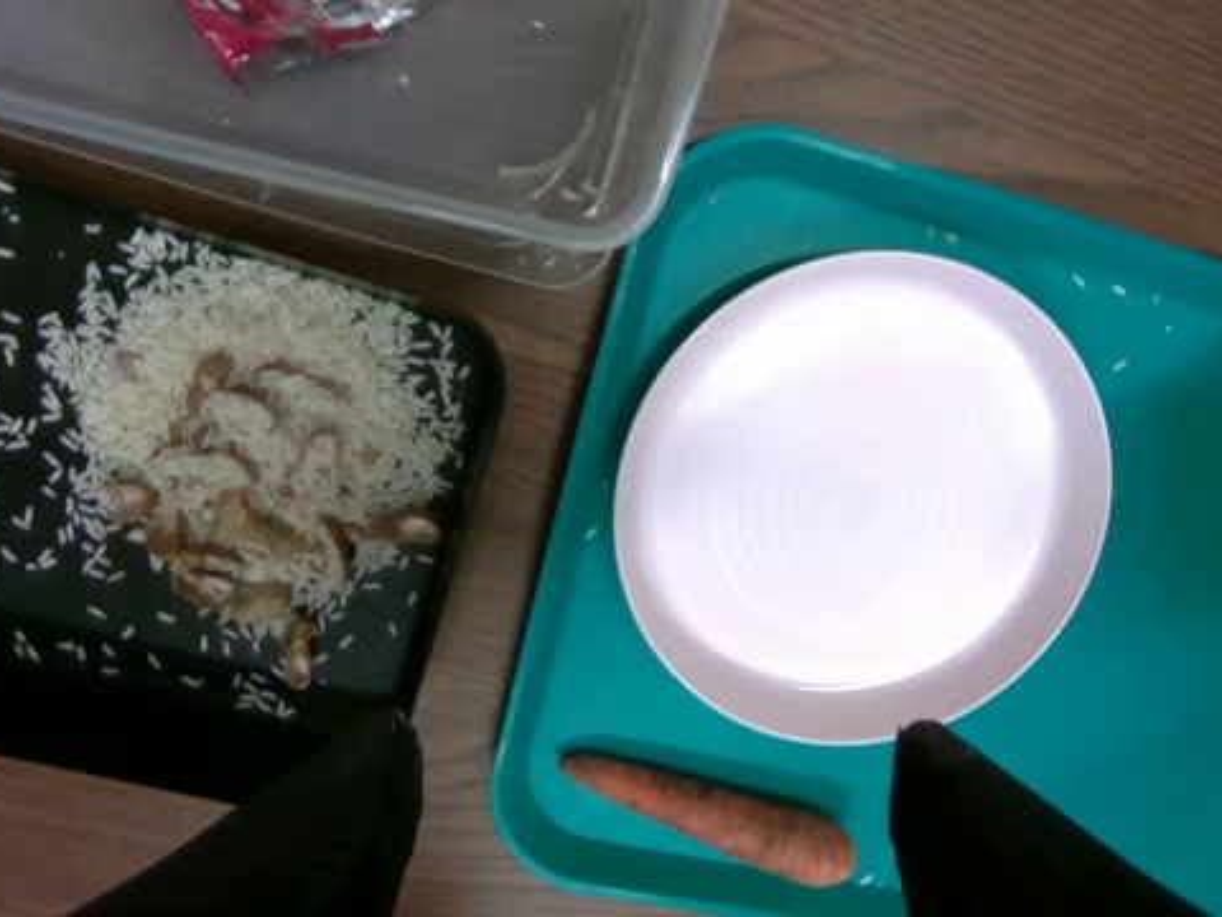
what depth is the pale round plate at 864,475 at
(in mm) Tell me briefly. The camera sees the pale round plate at 864,475 at a depth of 311 mm.
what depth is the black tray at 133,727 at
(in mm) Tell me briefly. The camera sees the black tray at 133,727 at a depth of 310 mm.
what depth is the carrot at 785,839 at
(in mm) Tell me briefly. The camera sees the carrot at 785,839 at a depth of 327 mm.
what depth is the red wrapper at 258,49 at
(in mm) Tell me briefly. The camera sees the red wrapper at 258,49 at a depth of 220 mm.
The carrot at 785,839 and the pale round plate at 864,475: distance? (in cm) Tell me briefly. Straight-line distance, the carrot at 785,839 to the pale round plate at 864,475: 15 cm.
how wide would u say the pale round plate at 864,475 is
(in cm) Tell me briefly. The pale round plate at 864,475 has a width of 19 cm.
